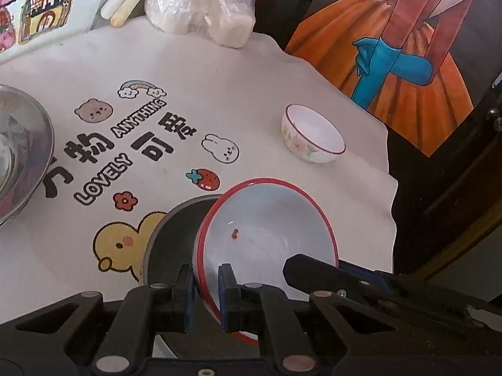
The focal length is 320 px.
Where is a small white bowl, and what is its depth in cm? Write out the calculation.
Location: (307, 146)
Endpoints: (283, 115), (337, 156)
Size in the image = sqrt((337 - 283)^2 + (156 - 115)^2) = 68 px
Actual size ≈ 7.8 cm
Depth = focal length * actual size / size in the image = 320 * 7.8 / 68 = 36.7 cm
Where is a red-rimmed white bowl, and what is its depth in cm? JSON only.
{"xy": [265, 221], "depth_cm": 17.7}
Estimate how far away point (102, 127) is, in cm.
28.1
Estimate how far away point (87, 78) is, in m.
0.32
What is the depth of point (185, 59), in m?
0.43
